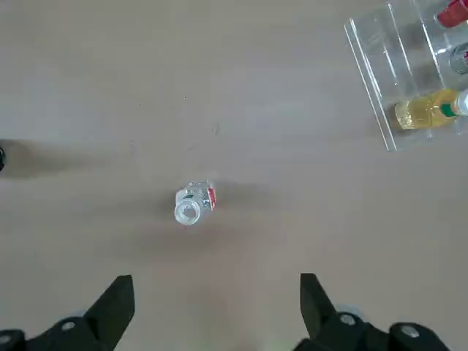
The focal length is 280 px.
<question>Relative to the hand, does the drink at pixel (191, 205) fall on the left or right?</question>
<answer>Left.</answer>
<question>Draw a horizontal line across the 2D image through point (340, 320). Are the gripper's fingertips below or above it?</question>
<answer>Above.</answer>
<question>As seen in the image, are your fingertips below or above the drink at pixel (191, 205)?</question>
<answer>Below.</answer>
